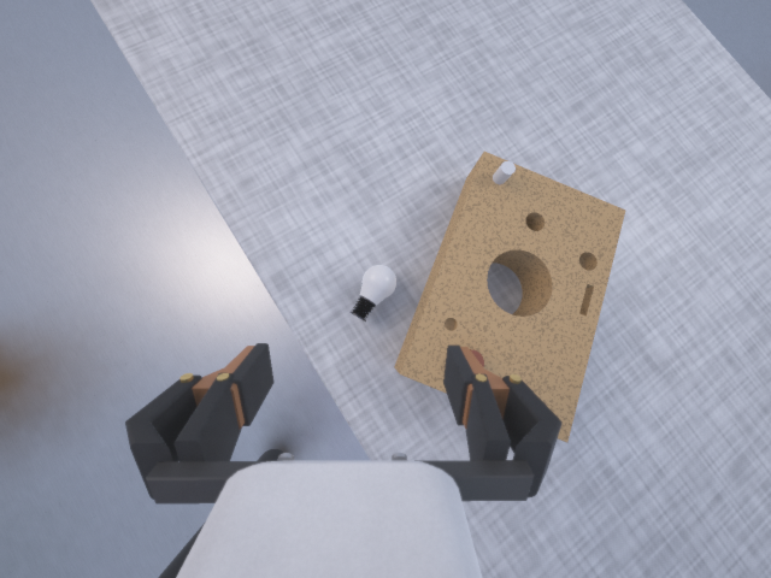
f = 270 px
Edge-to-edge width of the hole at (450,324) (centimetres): 1 cm
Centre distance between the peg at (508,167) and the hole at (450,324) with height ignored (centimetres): 13 cm
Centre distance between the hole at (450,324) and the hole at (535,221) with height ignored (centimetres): 11 cm
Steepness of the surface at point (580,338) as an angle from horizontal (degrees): 0°
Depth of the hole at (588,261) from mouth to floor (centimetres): 1 cm
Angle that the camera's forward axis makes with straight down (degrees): 10°
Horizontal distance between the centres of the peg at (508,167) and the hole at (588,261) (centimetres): 10 cm
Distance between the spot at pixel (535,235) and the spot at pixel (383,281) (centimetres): 13 cm
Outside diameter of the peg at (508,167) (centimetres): 1 cm
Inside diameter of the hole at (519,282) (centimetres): 5 cm
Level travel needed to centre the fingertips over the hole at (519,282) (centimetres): 14 cm
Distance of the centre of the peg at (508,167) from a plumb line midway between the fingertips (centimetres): 19 cm
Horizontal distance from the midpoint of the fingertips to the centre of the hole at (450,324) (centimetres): 7 cm
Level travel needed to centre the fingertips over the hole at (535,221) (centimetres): 18 cm
